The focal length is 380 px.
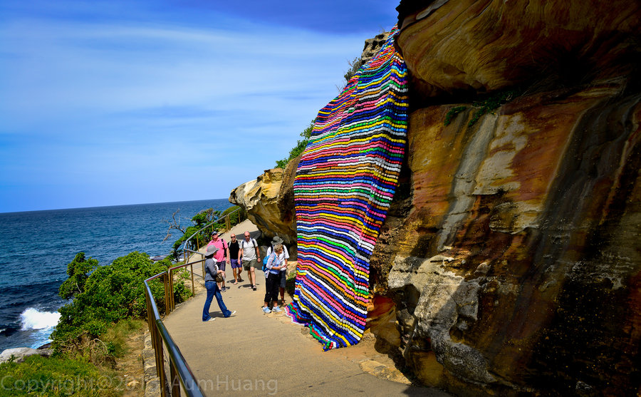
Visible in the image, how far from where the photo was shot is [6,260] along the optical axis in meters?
36.2

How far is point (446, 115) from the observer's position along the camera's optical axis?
17.6 feet

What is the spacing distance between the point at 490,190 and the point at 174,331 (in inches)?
233

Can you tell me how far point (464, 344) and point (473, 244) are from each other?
1112 mm

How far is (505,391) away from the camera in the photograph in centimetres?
356

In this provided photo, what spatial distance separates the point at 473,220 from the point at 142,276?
8345mm

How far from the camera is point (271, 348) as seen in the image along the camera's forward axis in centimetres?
587

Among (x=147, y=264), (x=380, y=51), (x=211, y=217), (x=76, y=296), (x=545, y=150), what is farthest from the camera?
(x=211, y=217)

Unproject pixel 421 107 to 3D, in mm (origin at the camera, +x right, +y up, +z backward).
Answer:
(1702, 1517, -6422)

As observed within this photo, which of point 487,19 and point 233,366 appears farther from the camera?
point 233,366

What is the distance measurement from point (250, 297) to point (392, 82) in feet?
19.5

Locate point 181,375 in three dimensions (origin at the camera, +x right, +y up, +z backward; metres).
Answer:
(-0.84, -1.07, -2.31)

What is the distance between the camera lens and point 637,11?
3.47m

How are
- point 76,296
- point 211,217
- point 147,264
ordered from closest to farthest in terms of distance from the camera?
point 76,296 → point 147,264 → point 211,217

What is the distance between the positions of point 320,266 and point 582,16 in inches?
201

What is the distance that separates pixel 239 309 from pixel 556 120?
679 centimetres

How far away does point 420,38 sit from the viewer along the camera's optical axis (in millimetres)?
5238

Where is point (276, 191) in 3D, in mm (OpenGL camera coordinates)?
(-1320, 215, -11539)

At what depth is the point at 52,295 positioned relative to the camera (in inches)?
817

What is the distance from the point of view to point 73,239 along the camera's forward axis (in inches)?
2057

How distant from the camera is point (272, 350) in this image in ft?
19.0

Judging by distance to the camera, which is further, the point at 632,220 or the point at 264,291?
the point at 264,291
